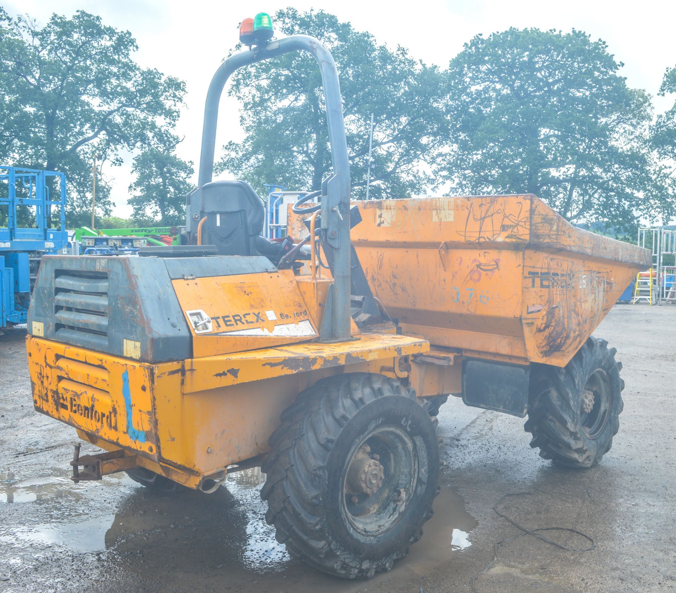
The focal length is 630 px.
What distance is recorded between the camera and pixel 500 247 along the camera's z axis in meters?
4.23

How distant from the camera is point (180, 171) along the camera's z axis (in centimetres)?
3416

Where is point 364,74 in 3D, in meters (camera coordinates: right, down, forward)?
(1.29, -10.89, 30.88)

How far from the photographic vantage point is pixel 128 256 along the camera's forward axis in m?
2.96

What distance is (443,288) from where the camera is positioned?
4.55 metres

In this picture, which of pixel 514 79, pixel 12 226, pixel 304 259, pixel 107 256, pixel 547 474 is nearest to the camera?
pixel 107 256

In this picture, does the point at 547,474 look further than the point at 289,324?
Yes

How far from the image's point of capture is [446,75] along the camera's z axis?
3312cm

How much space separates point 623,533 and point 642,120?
30.4m

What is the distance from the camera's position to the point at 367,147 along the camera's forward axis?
3059 centimetres

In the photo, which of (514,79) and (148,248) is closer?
(148,248)

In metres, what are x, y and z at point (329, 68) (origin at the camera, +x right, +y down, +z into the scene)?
(-0.05, -1.25, 3.46)

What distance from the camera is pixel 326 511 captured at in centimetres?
313

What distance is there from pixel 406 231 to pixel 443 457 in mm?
2086

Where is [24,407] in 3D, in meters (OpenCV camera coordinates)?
(-3.43, 1.21, 6.89)

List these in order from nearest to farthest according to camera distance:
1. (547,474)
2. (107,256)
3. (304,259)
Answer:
1. (107,256)
2. (304,259)
3. (547,474)

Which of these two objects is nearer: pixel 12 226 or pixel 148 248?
pixel 148 248

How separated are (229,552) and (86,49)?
31.6 meters

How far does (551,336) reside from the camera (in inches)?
177

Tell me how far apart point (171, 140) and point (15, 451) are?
28863 millimetres

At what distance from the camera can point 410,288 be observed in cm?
476

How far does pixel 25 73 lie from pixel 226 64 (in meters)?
29.3

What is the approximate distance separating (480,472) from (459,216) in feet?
7.01
